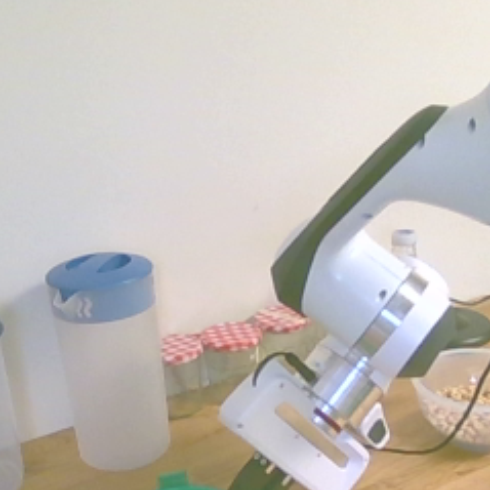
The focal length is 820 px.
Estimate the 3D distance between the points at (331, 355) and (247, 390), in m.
0.098
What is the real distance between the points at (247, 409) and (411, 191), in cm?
26.5
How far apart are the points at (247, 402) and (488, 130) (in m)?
0.345
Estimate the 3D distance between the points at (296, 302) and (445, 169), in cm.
21.6
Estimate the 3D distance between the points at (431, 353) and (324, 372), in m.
0.123
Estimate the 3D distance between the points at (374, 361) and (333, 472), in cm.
16.7
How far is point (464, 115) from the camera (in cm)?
58.0
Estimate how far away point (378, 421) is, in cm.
85.5
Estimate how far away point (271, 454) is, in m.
0.813
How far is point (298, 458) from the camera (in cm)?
83.3
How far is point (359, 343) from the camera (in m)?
0.749
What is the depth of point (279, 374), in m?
0.789
